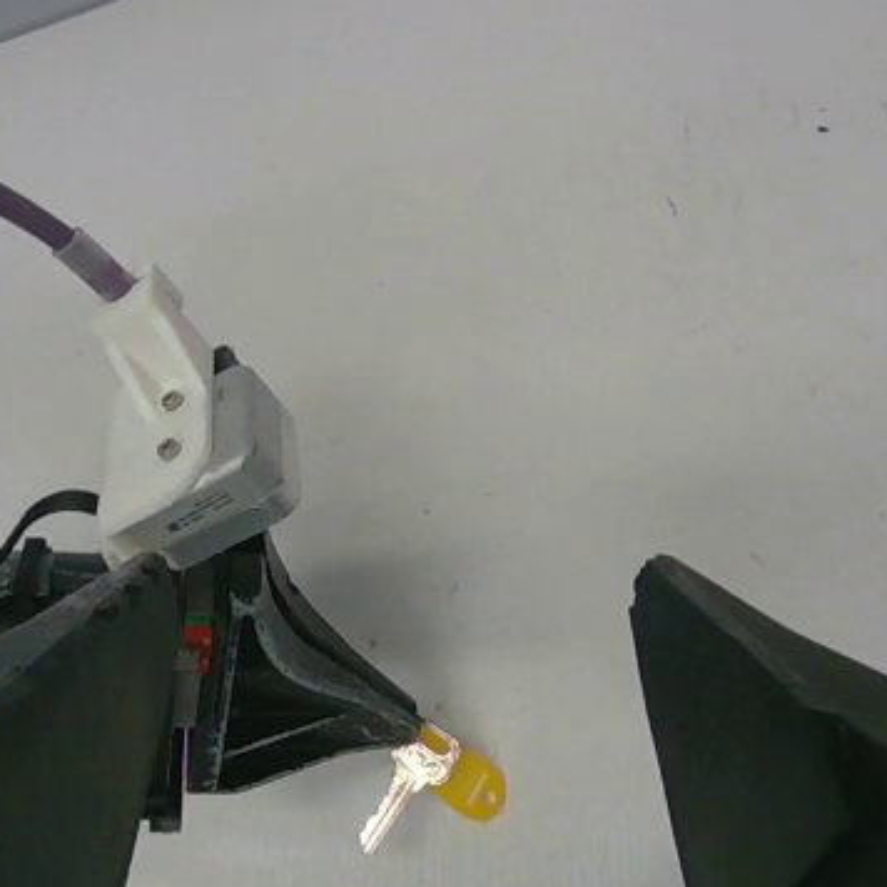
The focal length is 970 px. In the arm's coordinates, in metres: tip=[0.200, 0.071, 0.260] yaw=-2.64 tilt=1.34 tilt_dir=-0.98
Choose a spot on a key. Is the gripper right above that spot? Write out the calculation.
Key: at (419, 766)
Going straight down, the gripper lands at: (662, 775)
Offset right in the picture ~ -0.091 m
Offset up in the picture ~ 0.007 m
Picture right, in the arm's axes = (cos(yaw), sin(yaw)) = (cos(-2.64), sin(-2.64)) = (-0.877, -0.481)
Picture up, in the arm's axes = (-sin(yaw), cos(yaw)) = (0.481, -0.877)
Move = offset right * picture right + offset up * picture up = -0.091 * (-0.877, -0.481) + 0.007 * (0.481, -0.877) = (0.083, 0.038) m
Goal = tip + move = (0.200, 0.071) + (0.083, 0.038) = (0.283, 0.109) m
Distance to move = sqrt(0.083**2 + 0.038**2) = 0.091 m
Lined up (within 0.02 m)? 0.091 >= 0.02, so no
